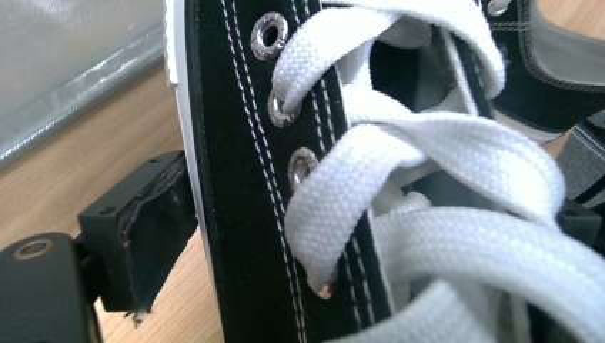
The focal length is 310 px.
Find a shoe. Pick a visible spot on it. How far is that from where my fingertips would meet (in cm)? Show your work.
Where the fingertips would meet: at (316, 158), depth ≈ 10.8 cm
Shoe: at (360, 256), depth ≈ 5.4 cm
Ahead = object depth - fingertip depth = 5.4 - 10.8 = -5.4 cm
Right of the fingertips ≈ 0.5 cm
Down from the fingertips ≈ 1.9 cm
Straight-line distance = √(ahead² + right² + down²) = √((-5.4)² + 0.5² + 1.9²) = 5.7 cm
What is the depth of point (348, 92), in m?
0.061
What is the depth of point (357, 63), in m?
0.062
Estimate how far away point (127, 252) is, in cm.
6.7
